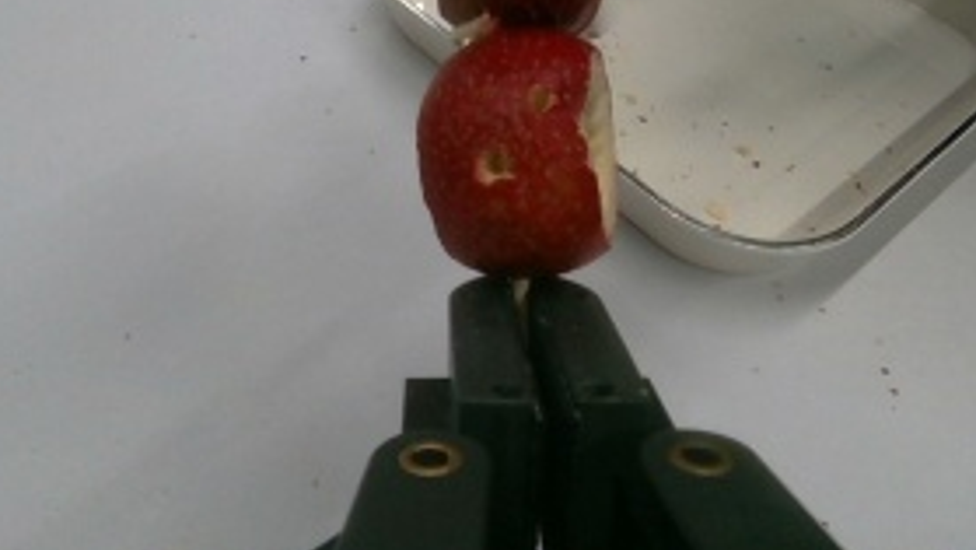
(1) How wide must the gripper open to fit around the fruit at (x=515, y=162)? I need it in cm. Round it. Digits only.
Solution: 2
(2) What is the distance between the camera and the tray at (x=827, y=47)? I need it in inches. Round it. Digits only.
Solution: 9
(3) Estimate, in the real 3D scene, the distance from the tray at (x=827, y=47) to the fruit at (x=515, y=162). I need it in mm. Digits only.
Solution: 177
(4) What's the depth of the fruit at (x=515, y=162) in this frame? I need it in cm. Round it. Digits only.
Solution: 9
